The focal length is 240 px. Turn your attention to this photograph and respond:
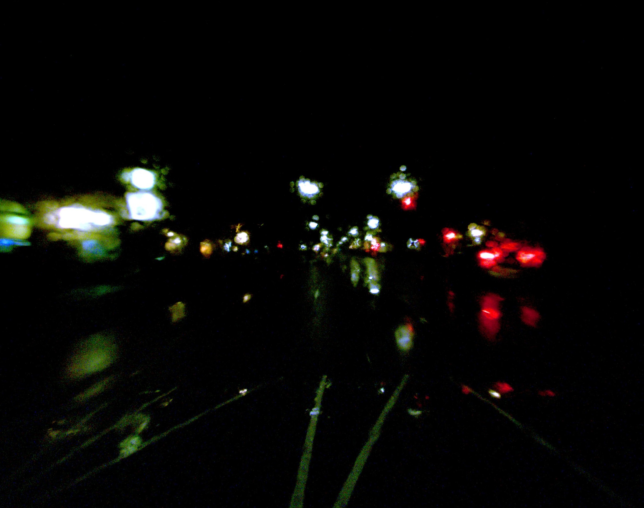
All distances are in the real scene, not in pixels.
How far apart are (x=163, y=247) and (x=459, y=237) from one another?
66.6 meters

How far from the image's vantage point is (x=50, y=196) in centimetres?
1073

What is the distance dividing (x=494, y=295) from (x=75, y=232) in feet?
60.6

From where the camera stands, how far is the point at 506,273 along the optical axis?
945 centimetres

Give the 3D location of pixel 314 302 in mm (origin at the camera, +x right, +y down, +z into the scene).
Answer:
(-215, 1616, 8089)

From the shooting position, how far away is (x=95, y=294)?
9.74 m

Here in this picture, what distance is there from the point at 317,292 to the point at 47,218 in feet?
39.1

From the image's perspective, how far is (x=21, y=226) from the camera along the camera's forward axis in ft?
41.3

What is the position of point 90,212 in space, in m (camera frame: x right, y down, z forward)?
(-11.49, -2.07, 12.37)

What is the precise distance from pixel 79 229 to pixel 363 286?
13048 millimetres

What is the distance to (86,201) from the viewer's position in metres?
11.9

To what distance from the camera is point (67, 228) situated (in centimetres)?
1107

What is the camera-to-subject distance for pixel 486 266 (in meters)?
9.86

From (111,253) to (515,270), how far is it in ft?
63.7

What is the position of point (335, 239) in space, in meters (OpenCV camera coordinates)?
(2.24, -2.22, 36.68)

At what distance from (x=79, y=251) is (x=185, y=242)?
27.9 feet

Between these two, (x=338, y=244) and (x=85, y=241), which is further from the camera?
(x=338, y=244)

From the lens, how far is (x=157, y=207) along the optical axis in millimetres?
10631

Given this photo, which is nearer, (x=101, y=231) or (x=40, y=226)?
(x=40, y=226)

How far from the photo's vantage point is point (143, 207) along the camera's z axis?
403 inches

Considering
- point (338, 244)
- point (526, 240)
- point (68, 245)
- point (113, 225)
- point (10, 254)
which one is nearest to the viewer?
point (10, 254)

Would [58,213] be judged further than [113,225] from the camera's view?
No

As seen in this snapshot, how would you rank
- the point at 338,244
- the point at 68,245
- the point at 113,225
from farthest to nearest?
the point at 338,244 → the point at 113,225 → the point at 68,245
